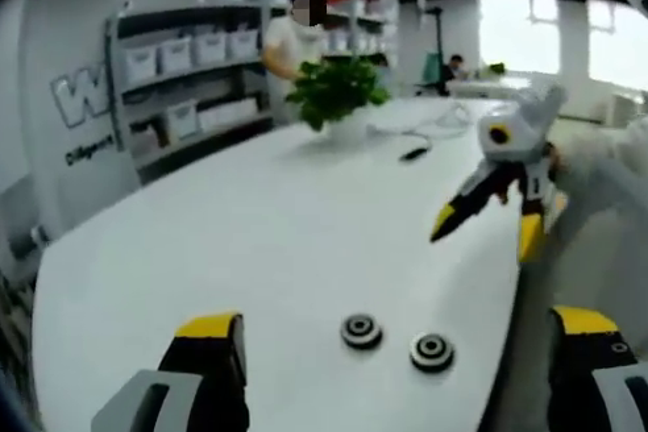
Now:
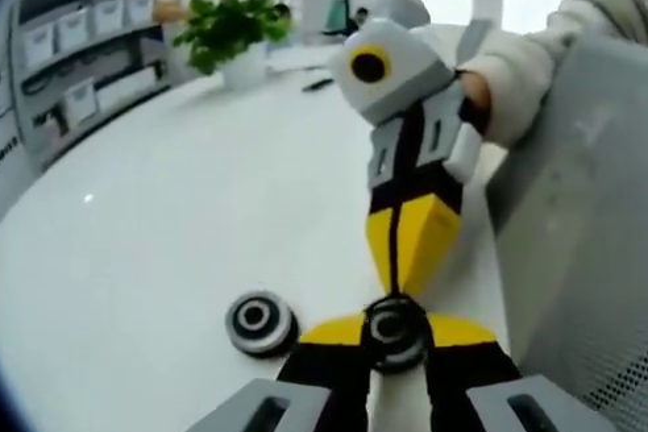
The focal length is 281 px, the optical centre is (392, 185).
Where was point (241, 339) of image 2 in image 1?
[349, 335]
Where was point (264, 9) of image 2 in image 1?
[366, 79]
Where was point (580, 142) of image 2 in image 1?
[582, 242]
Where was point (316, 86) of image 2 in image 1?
[412, 155]
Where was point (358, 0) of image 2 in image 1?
[451, 47]
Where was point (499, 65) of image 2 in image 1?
moved
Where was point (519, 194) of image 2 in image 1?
[542, 271]
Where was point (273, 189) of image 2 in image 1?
[375, 247]
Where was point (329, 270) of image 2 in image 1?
[406, 307]
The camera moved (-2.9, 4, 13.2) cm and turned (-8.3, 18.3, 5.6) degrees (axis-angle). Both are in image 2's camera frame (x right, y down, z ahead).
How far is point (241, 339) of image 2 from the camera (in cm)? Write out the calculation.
Same point in image 1: (349, 335)
Lens distortion: too large to triangulate
Estimated depth ≈ 12.2 cm
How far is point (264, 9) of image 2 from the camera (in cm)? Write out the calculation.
Same point in image 1: (366, 79)
Lens distortion: too large to triangulate
Estimated depth ≈ 59.5 cm
